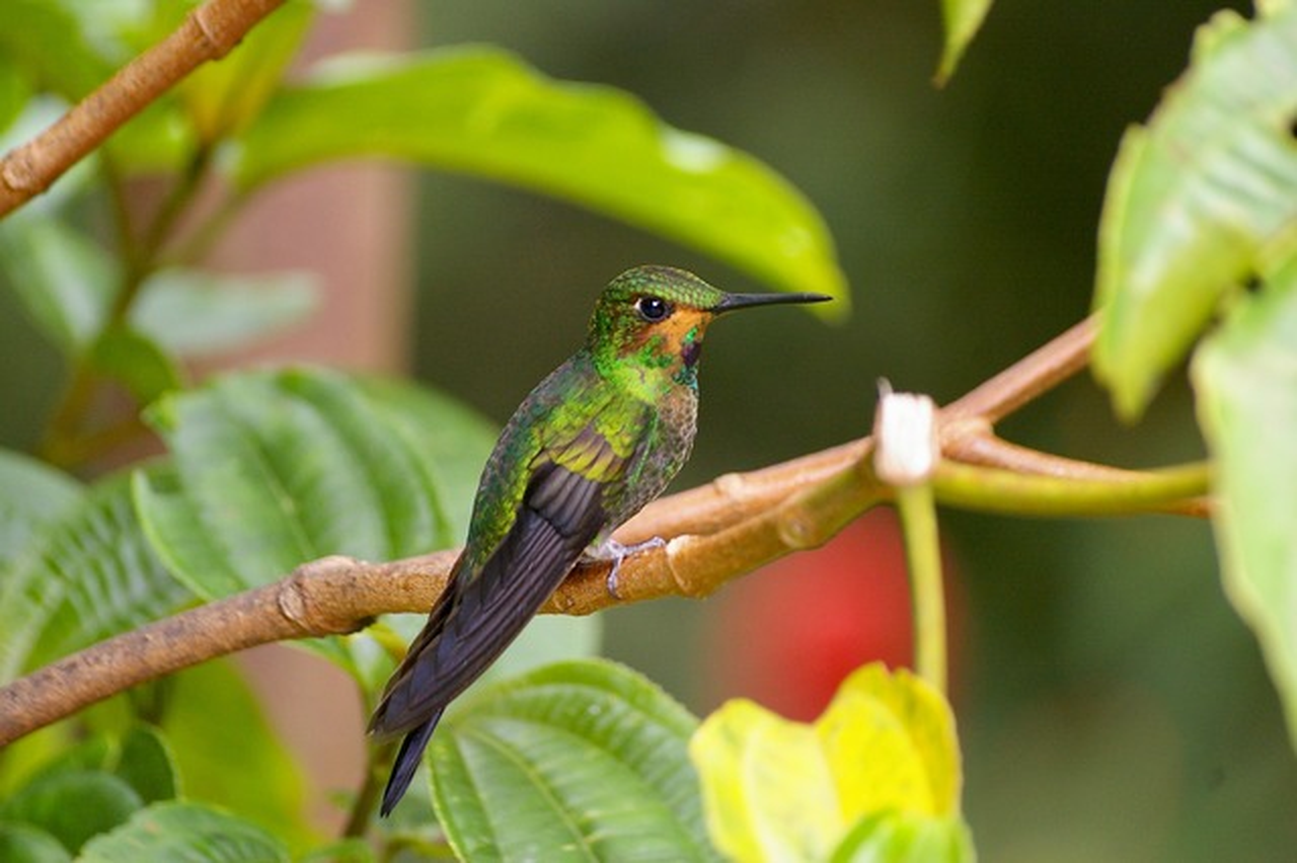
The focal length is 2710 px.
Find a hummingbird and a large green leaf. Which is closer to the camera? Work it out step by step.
Hummingbird: at (564, 489), depth ≈ 45.1 cm
Large green leaf: at (546, 150), depth ≈ 59.8 cm
Compare the depths: 45.1 < 59.8
Answer: hummingbird
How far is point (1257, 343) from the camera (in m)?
0.30
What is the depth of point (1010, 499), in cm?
32.3
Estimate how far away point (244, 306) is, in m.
0.68
